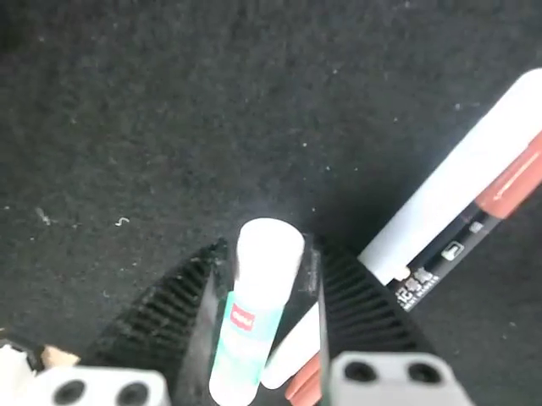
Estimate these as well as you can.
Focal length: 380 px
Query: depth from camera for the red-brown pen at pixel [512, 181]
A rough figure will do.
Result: I'd estimate 10 cm.
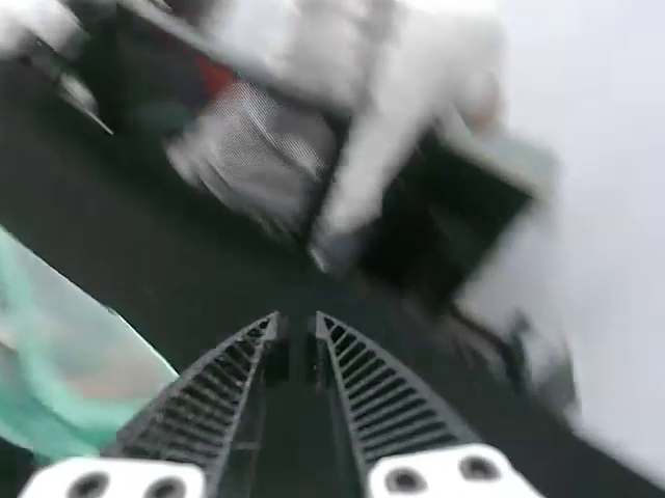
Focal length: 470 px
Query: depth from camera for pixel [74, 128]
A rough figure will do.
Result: I'd estimate 58 cm.
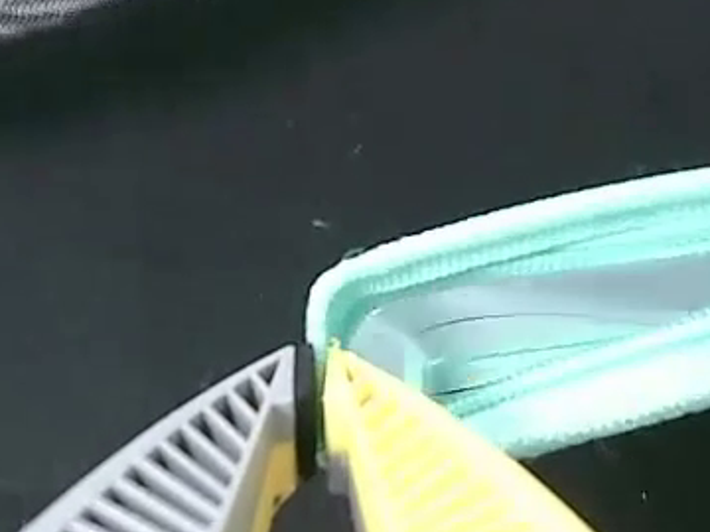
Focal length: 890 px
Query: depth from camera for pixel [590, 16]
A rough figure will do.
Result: I'd estimate 42 cm.
